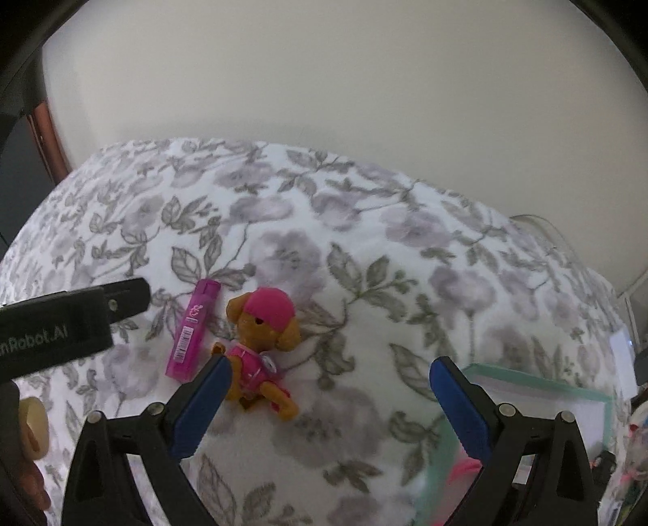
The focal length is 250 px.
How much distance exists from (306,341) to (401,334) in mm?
69

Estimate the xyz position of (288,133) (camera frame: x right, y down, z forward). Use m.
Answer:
(-0.062, -0.233, 0.330)

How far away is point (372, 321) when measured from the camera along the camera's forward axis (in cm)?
18.0

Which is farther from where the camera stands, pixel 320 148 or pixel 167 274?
pixel 320 148

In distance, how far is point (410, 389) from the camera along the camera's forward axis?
0.15 meters

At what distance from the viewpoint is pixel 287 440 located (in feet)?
0.43

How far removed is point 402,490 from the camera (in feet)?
0.37

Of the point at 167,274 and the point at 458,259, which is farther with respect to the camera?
the point at 458,259

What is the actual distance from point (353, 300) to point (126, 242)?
25.1 centimetres

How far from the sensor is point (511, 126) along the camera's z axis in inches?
8.09

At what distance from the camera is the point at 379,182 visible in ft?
0.91

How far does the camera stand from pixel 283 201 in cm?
24.6

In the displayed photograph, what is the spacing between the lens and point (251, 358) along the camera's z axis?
0.14 meters

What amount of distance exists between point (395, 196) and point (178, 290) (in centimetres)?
24.1

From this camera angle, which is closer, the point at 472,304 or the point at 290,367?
the point at 290,367

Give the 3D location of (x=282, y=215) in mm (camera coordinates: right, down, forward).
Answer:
(-45, -67, 233)

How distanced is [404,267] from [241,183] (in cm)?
20.4

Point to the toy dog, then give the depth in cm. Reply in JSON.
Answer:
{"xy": [261, 348], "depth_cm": 14.2}
